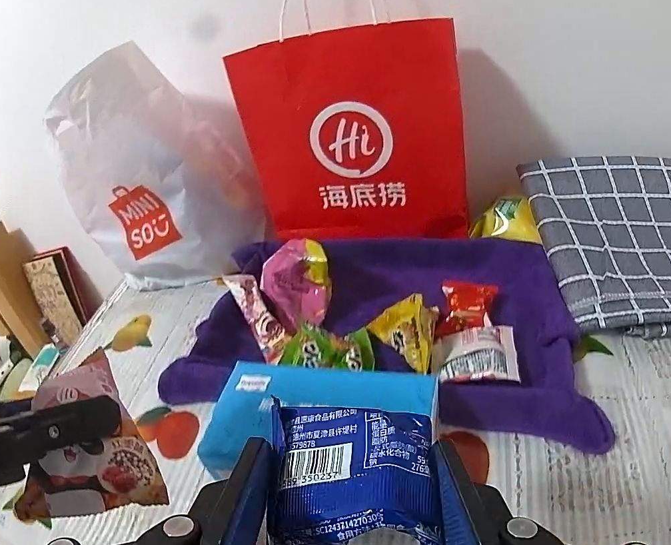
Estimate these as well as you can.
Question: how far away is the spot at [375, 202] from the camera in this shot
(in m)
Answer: Its depth is about 0.441 m.

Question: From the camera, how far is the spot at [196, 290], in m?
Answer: The spot at [196, 290] sits about 0.515 m away.

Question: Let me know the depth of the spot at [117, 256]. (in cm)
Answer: Somewhere near 51.3 cm.

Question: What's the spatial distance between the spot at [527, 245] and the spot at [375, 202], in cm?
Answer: The distance is about 16.9 cm.

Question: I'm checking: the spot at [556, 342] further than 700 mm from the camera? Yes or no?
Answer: no

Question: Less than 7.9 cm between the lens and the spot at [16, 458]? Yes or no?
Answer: no

